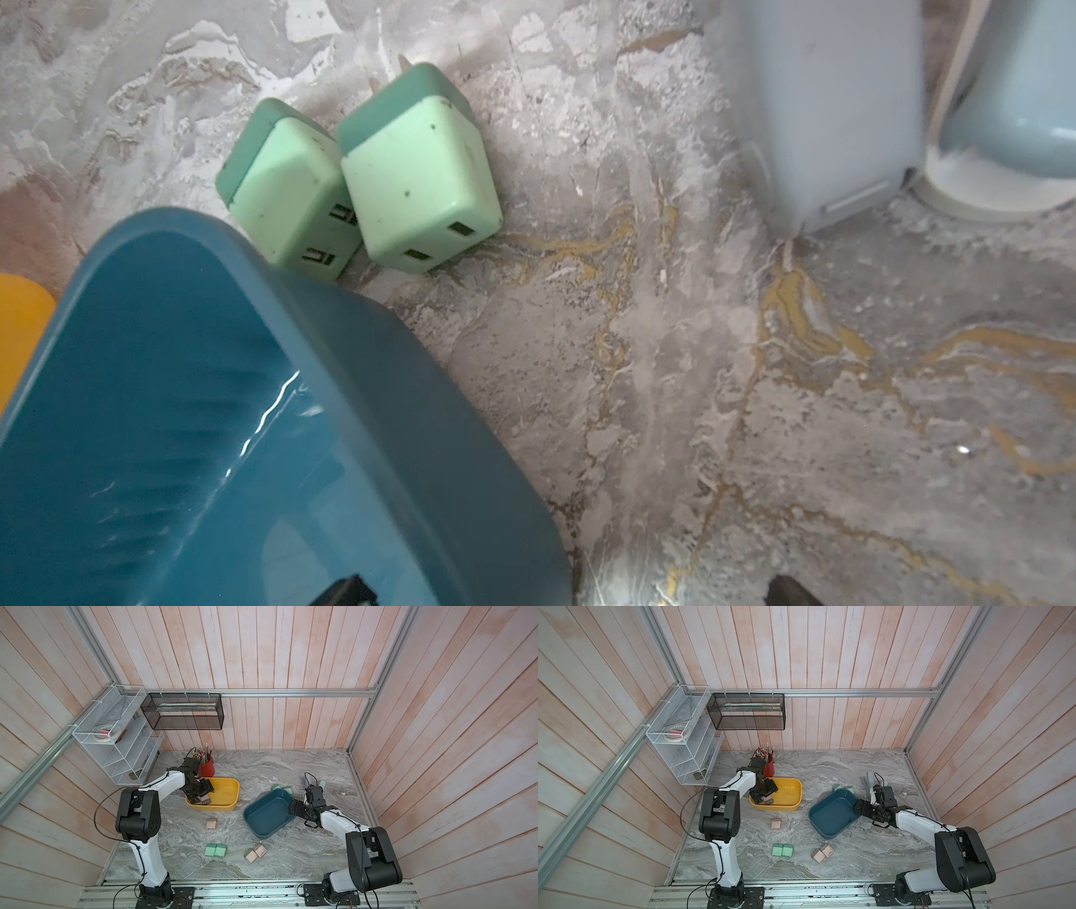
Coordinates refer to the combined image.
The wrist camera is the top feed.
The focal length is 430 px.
Before grasping the empty blue storage box located at (179, 416), should you move the gripper right?
No.

how far in front of the tool tip is the empty blue storage box located at (179, 416), along the approach
In metres, please.
0.065 metres.

in gripper frame, up/down to the empty blue storage box located at (179, 416)? In metres, please.
Up 0.003 metres.

